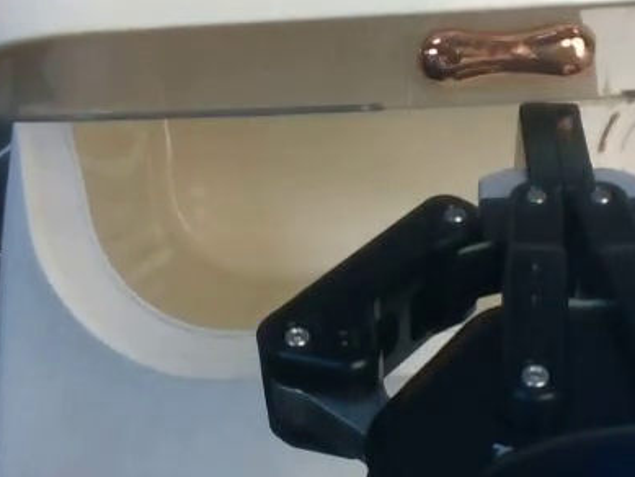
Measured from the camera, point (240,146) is 53.5 cm away.
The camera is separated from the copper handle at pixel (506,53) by 25.5 cm.
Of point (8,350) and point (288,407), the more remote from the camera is point (8,350).
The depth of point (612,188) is 17.8 cm.
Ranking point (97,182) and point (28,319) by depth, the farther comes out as point (28,319).
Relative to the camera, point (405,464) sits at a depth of 13.2 cm.
